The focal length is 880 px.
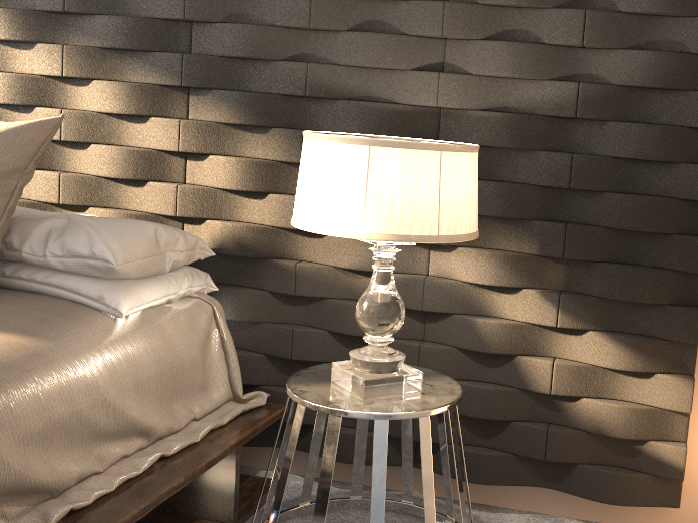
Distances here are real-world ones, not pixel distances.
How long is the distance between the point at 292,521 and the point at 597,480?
0.88 m

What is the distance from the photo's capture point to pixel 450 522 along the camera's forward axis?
2520mm

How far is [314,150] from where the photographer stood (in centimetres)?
207

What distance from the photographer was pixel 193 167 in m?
2.84

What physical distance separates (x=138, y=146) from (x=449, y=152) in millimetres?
1239

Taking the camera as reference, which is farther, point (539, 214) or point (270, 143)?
point (270, 143)

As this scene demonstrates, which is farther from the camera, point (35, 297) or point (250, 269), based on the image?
point (250, 269)

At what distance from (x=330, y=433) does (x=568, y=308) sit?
2.59 feet

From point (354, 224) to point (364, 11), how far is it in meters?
0.87

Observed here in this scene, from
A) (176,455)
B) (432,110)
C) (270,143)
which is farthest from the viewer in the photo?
(270,143)

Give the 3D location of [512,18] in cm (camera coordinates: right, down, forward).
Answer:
(46, -69, 244)

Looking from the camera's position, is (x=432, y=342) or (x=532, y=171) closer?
(x=532, y=171)

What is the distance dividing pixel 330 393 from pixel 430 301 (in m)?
0.52

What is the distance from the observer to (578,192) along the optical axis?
244cm

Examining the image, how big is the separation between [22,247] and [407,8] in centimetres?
122

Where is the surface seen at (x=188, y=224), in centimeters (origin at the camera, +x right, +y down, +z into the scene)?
(-49, -12, 287)

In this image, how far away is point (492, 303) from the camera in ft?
8.42

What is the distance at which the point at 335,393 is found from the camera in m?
2.21

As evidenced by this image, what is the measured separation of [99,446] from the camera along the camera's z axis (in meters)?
2.19

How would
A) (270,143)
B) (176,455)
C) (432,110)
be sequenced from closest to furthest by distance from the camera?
1. (176,455)
2. (432,110)
3. (270,143)

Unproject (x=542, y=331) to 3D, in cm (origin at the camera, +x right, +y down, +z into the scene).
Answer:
(56, 20, 252)

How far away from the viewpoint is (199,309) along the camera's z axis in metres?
2.66

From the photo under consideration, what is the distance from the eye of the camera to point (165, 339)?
8.01 ft
